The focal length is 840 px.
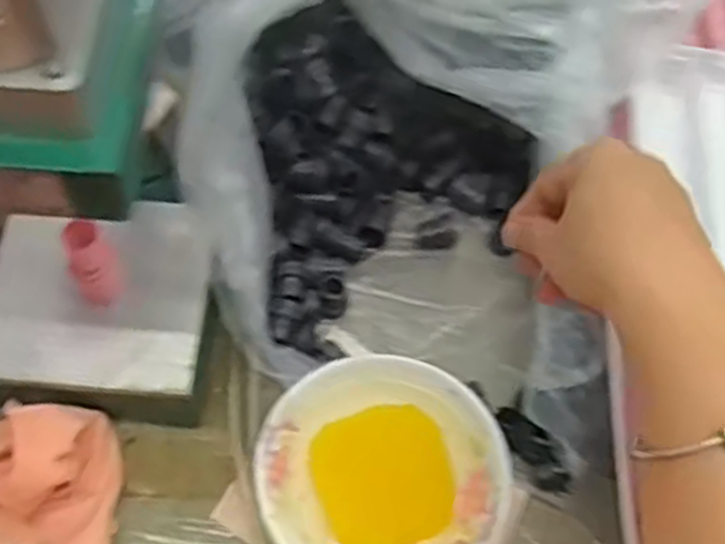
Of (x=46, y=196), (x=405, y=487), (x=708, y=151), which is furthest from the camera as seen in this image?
(x=708, y=151)

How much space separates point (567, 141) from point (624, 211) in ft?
0.283

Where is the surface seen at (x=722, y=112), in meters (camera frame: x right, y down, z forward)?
(0.218, -0.096, 0.528)

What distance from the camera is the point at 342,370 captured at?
47.8 centimetres

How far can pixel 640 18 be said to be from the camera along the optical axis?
1.556 ft

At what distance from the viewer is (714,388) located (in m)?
0.314

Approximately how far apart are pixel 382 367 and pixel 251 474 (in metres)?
0.097

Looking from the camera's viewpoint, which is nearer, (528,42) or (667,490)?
(667,490)

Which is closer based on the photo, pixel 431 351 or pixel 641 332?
pixel 641 332

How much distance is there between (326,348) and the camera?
19.42 inches

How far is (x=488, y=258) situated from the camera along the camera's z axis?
549mm

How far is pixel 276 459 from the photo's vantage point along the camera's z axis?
45.3 cm

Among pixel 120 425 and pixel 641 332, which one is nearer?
pixel 641 332

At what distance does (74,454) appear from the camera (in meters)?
0.446

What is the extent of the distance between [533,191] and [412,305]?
13.6 centimetres

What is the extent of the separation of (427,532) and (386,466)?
0.042 meters

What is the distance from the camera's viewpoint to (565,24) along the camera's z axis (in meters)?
0.467

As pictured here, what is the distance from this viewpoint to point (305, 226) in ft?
1.726

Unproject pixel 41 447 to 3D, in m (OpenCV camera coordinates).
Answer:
(-0.167, 0.091, 0.422)

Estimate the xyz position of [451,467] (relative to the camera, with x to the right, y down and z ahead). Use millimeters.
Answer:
(49, 109, 465)

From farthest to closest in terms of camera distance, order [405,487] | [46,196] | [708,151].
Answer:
[708,151] > [405,487] > [46,196]

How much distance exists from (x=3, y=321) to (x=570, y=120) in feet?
1.050

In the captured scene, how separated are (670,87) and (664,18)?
0.054 meters
